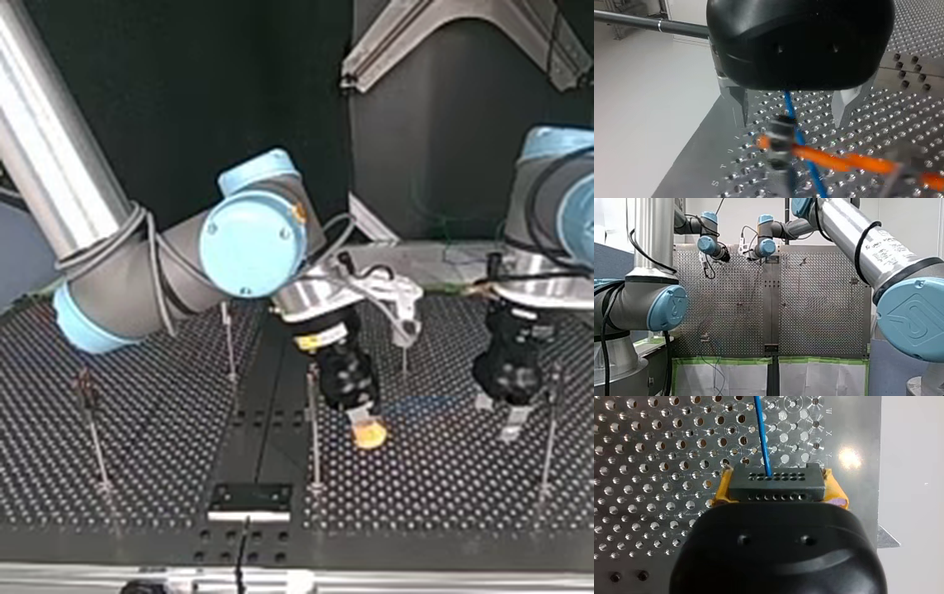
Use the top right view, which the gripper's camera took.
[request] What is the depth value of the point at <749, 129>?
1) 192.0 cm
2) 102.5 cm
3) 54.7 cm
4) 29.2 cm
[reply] 4
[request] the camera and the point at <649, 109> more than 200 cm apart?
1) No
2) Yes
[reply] 1
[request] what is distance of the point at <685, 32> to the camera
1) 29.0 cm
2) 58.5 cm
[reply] 2
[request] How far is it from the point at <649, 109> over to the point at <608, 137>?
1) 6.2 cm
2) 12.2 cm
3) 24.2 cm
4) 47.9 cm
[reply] 3
